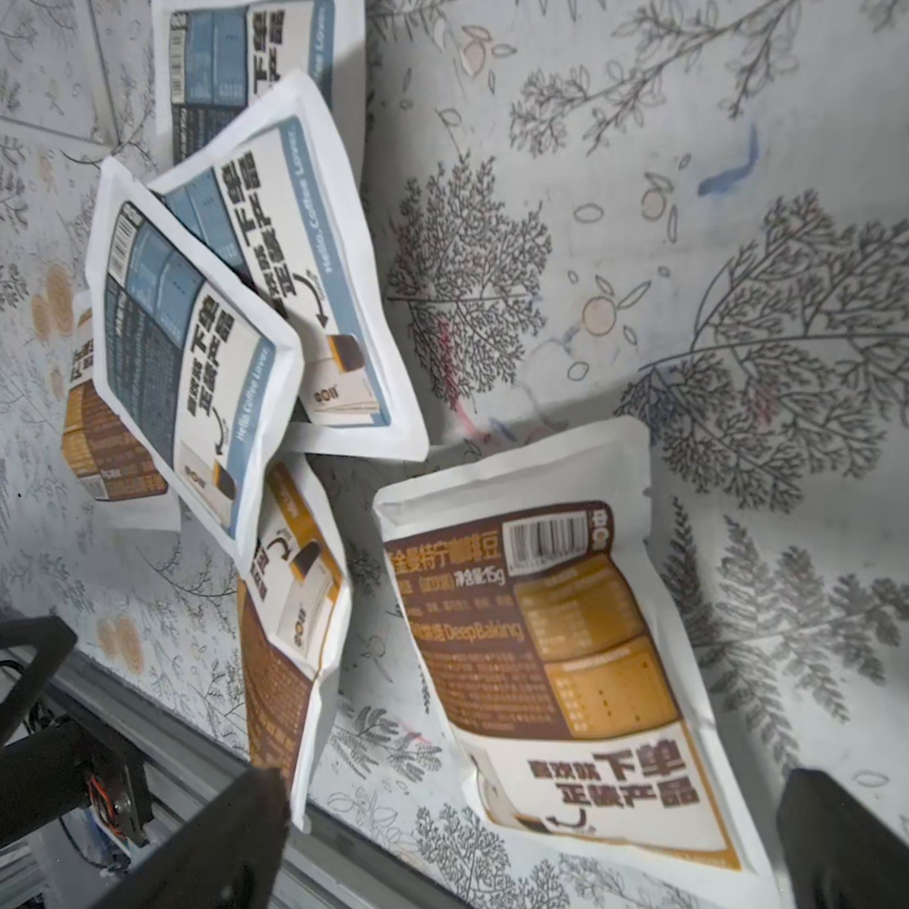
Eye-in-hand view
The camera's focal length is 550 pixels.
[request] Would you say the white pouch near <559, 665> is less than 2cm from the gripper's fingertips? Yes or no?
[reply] no
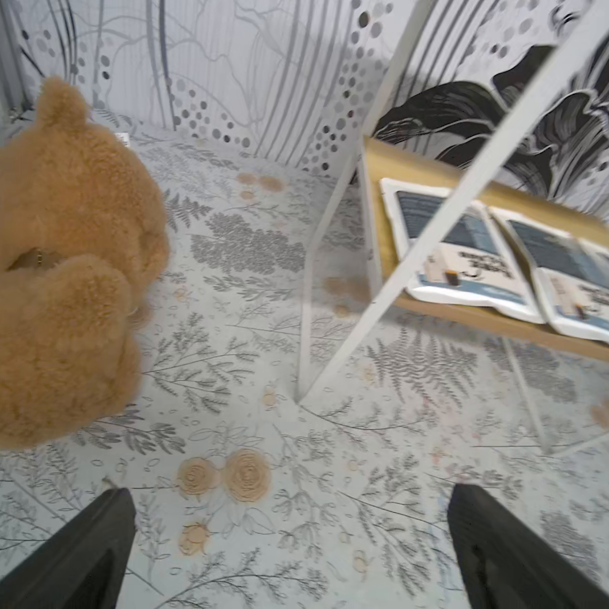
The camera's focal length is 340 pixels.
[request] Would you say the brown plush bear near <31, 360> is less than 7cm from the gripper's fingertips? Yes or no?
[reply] no
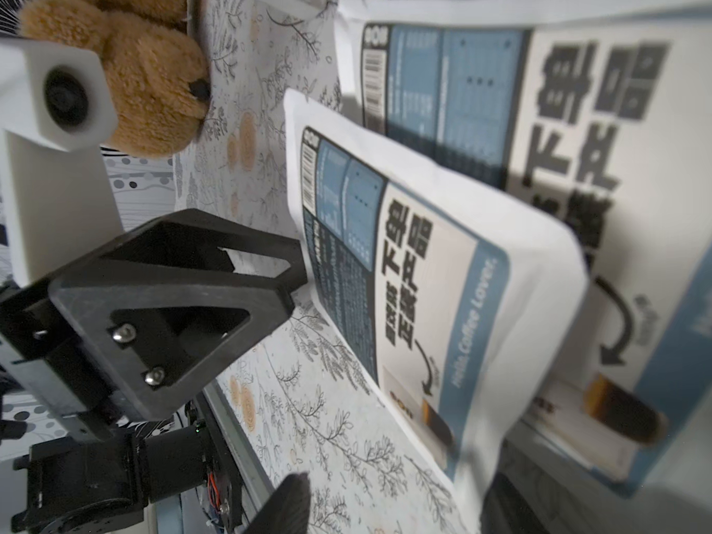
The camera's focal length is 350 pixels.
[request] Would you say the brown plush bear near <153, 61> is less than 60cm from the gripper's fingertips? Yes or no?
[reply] yes
